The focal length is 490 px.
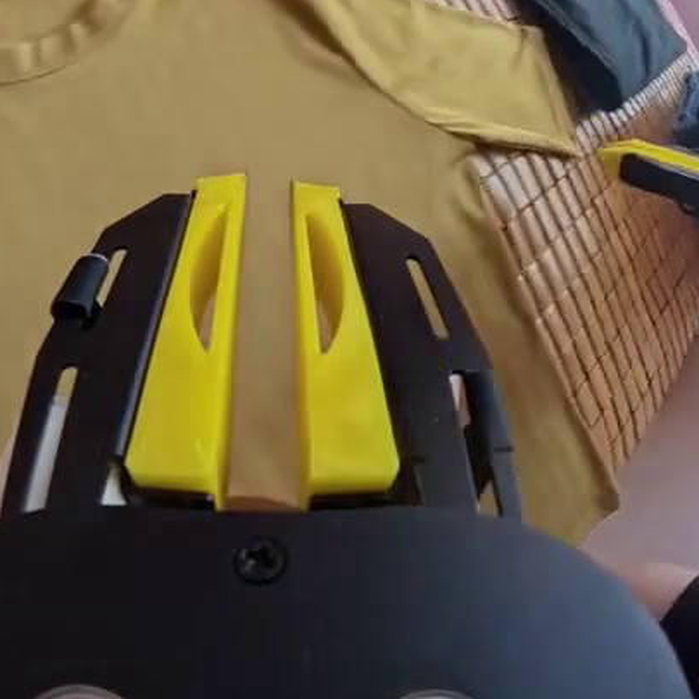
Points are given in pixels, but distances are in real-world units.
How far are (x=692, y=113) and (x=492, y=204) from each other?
47.2cm

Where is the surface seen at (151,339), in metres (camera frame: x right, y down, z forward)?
(-0.033, 0.000, 0.079)

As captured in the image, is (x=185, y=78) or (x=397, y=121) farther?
(x=397, y=121)

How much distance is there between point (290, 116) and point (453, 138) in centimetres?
13.5

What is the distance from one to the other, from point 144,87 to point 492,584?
0.281 m

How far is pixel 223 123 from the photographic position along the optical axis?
0.258 m

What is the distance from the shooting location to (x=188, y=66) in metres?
0.245

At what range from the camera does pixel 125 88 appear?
0.742 feet

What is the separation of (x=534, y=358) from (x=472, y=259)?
9.9 cm

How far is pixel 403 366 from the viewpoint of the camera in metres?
0.084

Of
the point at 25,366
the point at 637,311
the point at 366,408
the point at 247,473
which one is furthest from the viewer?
the point at 637,311

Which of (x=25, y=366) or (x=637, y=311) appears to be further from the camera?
(x=637, y=311)

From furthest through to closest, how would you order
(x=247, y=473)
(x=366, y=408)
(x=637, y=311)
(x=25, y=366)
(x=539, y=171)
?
(x=637, y=311), (x=539, y=171), (x=247, y=473), (x=25, y=366), (x=366, y=408)

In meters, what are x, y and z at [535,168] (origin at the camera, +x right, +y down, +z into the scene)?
(0.170, -0.149, 0.399)

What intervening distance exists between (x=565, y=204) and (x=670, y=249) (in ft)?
0.766

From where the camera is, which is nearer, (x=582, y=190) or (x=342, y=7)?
(x=342, y=7)

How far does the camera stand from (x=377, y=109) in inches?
12.28

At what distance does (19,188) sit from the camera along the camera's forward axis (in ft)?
0.663

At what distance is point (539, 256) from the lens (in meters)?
0.397

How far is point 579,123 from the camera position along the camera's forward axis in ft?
1.461

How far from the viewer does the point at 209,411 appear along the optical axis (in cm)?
7.4

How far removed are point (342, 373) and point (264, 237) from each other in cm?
20.7

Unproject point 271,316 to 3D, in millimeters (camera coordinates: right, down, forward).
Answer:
(-43, -18, 274)
